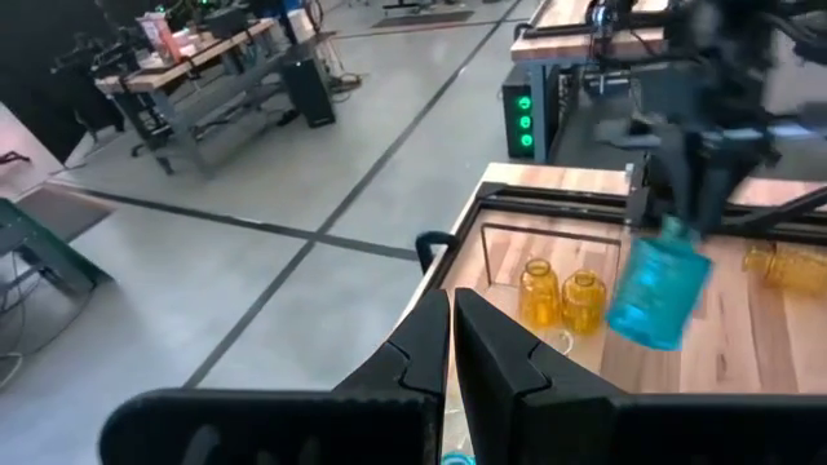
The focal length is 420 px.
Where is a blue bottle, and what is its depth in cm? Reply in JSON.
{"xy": [667, 269], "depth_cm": 32.7}
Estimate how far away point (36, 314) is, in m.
2.493
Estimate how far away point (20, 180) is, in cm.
413.7
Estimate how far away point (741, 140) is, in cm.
29.7
